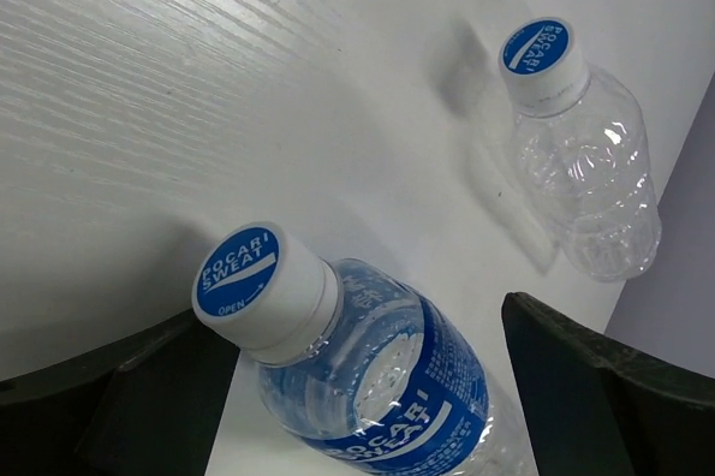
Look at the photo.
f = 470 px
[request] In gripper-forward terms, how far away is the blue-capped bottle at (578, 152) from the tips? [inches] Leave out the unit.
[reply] 3.2
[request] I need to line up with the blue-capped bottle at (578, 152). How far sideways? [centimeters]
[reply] 9.0 to the right
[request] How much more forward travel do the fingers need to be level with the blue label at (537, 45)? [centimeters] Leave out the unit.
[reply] 8.4
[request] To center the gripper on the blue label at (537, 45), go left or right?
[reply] right
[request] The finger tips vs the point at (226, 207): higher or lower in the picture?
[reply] lower
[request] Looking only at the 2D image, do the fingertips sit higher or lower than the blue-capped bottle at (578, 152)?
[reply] lower
